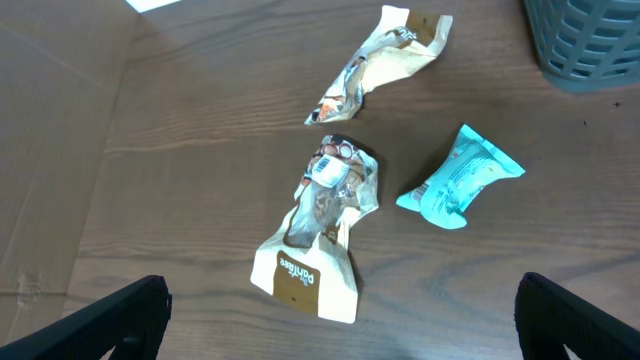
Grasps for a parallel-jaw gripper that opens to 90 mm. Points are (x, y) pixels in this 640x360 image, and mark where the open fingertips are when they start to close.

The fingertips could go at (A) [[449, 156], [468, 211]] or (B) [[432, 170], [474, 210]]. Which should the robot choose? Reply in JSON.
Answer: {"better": "B", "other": "finger_hits_object"}

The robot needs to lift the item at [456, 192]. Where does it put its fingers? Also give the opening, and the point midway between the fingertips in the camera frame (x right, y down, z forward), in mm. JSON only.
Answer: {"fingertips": [[434, 165], [484, 201]], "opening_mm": 69, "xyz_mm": [157, 3, 375]}

